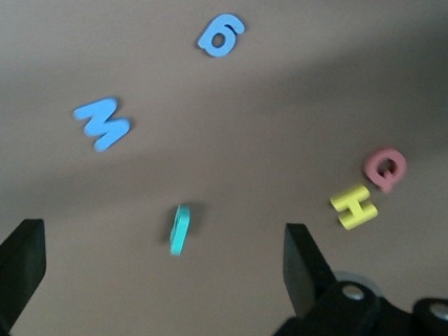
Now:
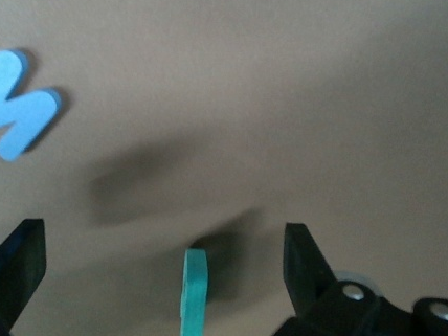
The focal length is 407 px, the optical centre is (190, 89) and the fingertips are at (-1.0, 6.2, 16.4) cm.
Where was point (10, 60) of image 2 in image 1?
[111, 103]
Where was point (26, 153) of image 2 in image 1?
[108, 149]
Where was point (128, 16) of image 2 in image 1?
[171, 89]
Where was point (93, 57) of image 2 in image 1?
[150, 105]
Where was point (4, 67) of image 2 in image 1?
[107, 106]
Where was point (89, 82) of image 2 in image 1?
[145, 117]
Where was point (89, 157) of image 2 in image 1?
[138, 153]
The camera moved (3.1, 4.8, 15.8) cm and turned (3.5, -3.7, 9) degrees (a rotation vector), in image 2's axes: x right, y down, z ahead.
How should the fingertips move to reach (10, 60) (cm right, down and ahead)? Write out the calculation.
Same point in image 1: (111, 103)
Lens distortion: small
Corrected for the turn = (111, 103) rotated by (-3.5, 3.7, -9) degrees = (143, 138)
Parallax in x = 143 - 10 = 133 px
Pixels from centre = 143 - 190 = -47 px
Depth = (focal length × move right - pixels from centre × move ahead) / parallax = (407 × 3.1 - (-47) × 15.8) / 133 = (1261.7 - (-742.6)) / 133 = 2004.3 / 133 = 15.1 cm
Right of the camera = (x - centre x) × depth / focal length = (10 - 190) × 15.1 / 407 = -6.7 cm
Down from the camera = (y - centre y) × depth / focal length = (60 - 89) × 15.1 / 407 = -1.1 cm
Offset = (right, down, depth) - fingertips = (-6.7, -1.1, 15.1) - (-1.0, 6.2, 16.4) = (-5.7, -7.3, -1.3) cm
Between the fingers? no
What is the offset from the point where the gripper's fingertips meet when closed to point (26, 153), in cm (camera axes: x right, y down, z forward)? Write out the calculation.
Same point in image 1: (108, 149)
Lens distortion: small
Corrected for the turn = (108, 149) rotated by (-3.5, 3.7, -9) degrees = (146, 184)
Parallax in x = 146 - 26 = 120 px
Pixels from centre = 146 - 190 = -44 px
Depth = (focal length × move right - pixels from centre × move ahead) / parallax = (407 × 3.1 - (-44) × 15.8) / 120 = (1261.7 - (-695.2)) / 120 = 1956.9 / 120 = 16.3 cm
Right of the camera = (x - centre x) × depth / focal length = (26 - 190) × 16.3 / 407 = -6.6 cm
Down from the camera = (y - centre y) × depth / focal length = (153 - 89) × 16.3 / 407 = 2.6 cm
Offset = (right, down, depth) - fingertips = (-6.6, 2.6, 16.3) - (-1.0, 6.2, 16.4) = (-5.6, -3.6, -0.1) cm
Between the fingers? no
